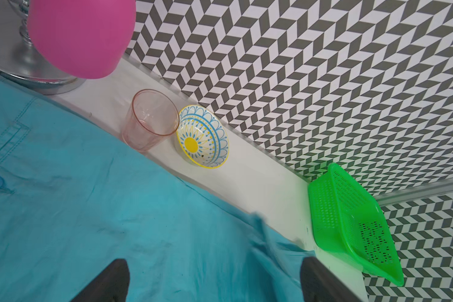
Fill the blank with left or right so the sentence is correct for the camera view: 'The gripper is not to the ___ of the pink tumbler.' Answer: left
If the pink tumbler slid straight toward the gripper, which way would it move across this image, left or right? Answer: right
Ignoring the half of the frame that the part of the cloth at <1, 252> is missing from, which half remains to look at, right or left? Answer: left
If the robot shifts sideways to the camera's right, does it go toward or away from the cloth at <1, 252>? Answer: away from
